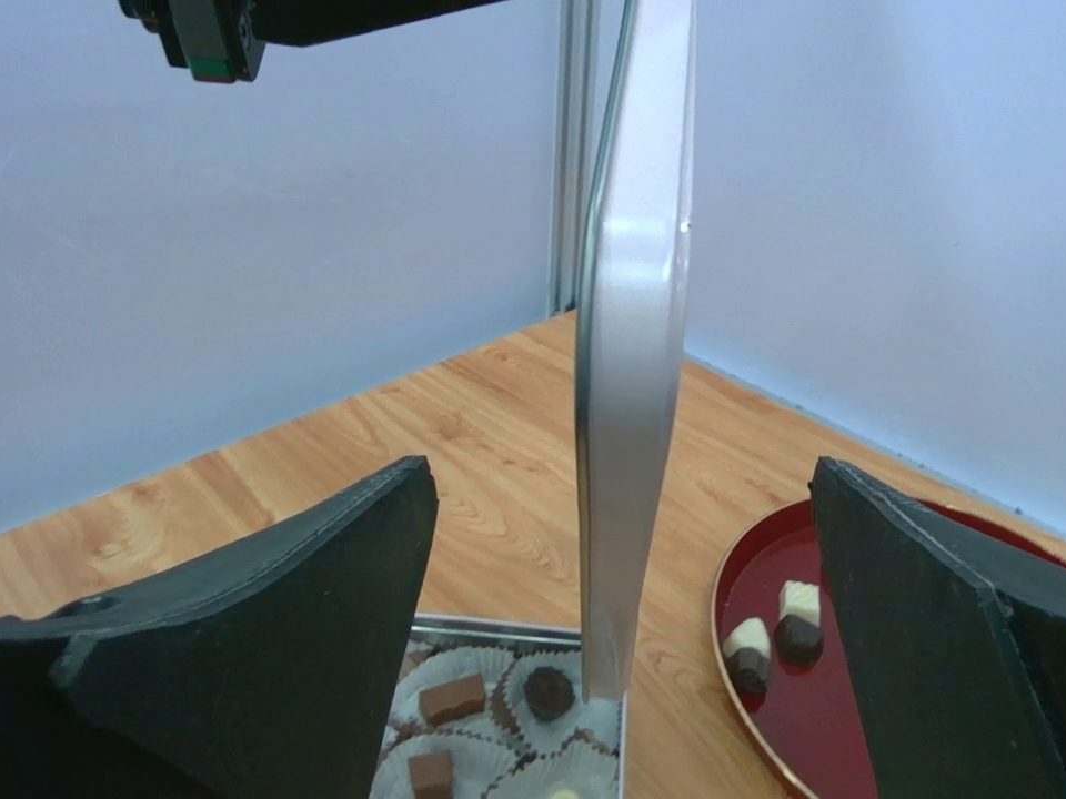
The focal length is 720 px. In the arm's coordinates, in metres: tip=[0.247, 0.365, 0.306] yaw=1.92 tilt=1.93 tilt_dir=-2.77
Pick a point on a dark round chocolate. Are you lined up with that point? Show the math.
Dark round chocolate: pixel (550, 695)
Going straight down, the gripper lands: below the picture
Offset right in the picture ≈ -0.026 m
Offset up in the picture ≈ 0.144 m
Picture right, in the arm's axes = (cos(yaw), sin(yaw)) = (cos(1.92), sin(1.92)) = (-0.342, 0.940)
Picture up, in the arm's axes = (-sin(yaw), cos(yaw)) = (-0.940, -0.342)
Move = offset right × picture right + offset up × picture up = -0.026 × (-0.342, 0.940) + 0.144 × (-0.940, -0.342) = (-0.126, -0.074) m
Goal = tip + move = (0.247, 0.365) + (-0.126, -0.074) = (0.121, 0.291) m
Length of the move = √((-0.126)² + (-0.074)²) = 0.146 m
Lined up (within 0.02 m)? 0.146 ≥ 0.02, so no
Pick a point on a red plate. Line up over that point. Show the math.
Red plate: pixel (801, 719)
Going straight down, the gripper lands: below the picture
Offset right in the picture ≈ 0.122 m
Offset up in the picture ≈ 0.154 m
Picture right, in the arm's axes = (cos(yaw), sin(yaw)) = (cos(1.92), sin(1.92)) = (-0.342, 0.940)
Picture up, in the arm's axes = (-sin(yaw), cos(yaw)) = (-0.940, -0.342)
Move = offset right × picture right + offset up × picture up = 0.122 × (-0.342, 0.940) + 0.154 × (-0.940, -0.342) = (-0.186, 0.062) m
Goal = tip + move = (0.247, 0.365) + (-0.186, 0.062) = (0.061, 0.427) m
Length of the move = √((-0.186)² + 0.062²) = 0.196 m
Lined up before the move (within 0.02 m)? 0.196 ≥ 0.02, so no
